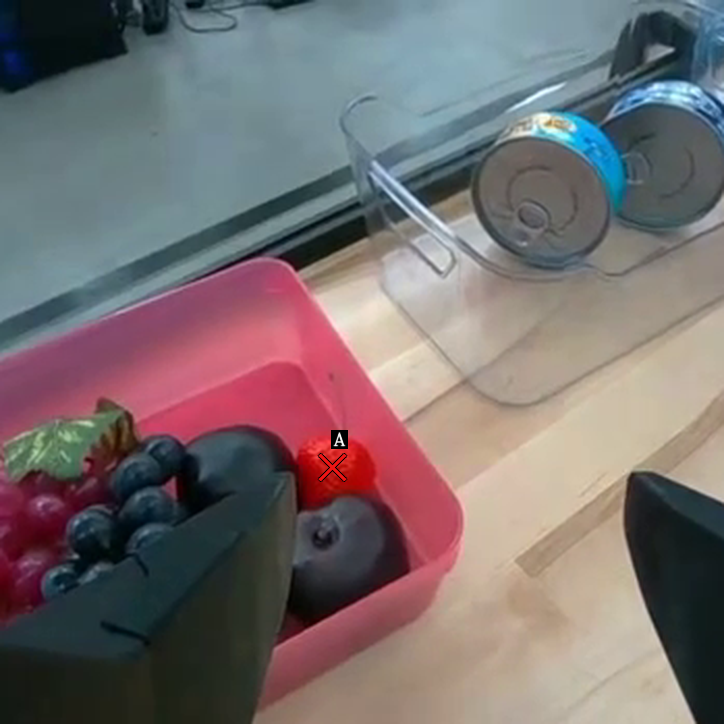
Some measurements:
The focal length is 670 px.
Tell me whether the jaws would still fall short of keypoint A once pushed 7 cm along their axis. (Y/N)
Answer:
Y
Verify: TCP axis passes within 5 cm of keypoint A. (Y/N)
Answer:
N
